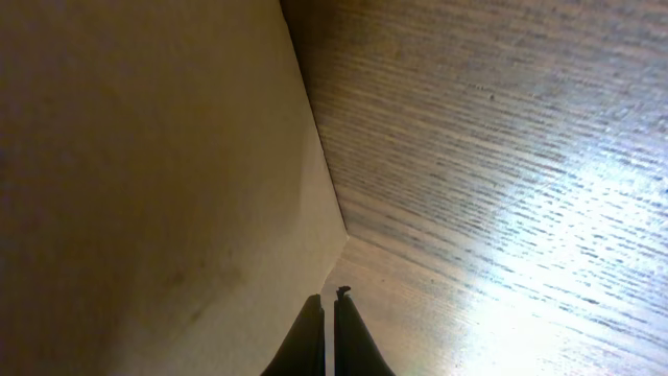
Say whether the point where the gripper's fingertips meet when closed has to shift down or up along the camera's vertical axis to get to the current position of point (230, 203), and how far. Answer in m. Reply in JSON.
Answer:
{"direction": "up", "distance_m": 0.031}

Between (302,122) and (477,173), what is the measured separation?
58 millimetres

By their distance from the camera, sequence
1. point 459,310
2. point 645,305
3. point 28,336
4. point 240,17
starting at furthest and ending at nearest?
point 459,310, point 645,305, point 240,17, point 28,336

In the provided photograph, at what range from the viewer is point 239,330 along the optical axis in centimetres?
9.5

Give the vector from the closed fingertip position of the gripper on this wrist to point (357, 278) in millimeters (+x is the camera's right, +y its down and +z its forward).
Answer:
(14, 12, 78)

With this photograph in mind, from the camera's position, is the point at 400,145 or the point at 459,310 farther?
the point at 459,310

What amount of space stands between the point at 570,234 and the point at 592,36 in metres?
0.060

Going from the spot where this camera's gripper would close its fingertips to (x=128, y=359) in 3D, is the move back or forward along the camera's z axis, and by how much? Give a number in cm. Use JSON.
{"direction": "back", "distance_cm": 2.7}

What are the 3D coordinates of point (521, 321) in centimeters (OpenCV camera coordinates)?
(8.0, 5.6, 14.1)

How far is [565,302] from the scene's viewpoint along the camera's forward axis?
12.3cm

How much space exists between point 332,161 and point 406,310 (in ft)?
0.310

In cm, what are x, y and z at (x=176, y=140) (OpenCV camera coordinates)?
(-3.3, -1.0, 7.3)

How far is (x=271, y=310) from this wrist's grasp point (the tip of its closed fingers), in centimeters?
2.3

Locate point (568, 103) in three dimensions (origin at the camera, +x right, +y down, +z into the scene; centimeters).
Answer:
(5.8, -2.0, 8.2)

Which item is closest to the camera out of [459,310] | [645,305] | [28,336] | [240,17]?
[28,336]

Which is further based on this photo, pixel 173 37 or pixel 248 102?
pixel 248 102

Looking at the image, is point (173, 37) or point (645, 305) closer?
point (173, 37)

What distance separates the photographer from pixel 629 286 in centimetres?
10.8

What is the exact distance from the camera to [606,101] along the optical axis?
0.078 m

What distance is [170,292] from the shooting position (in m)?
0.076

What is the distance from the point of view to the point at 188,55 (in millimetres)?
73

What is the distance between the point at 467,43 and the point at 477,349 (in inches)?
5.92

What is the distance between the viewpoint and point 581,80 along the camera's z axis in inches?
3.05

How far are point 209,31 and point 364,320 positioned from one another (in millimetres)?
173

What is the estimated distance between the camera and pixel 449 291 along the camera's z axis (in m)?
0.148

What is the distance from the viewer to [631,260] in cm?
10.2

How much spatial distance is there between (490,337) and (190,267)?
0.469ft
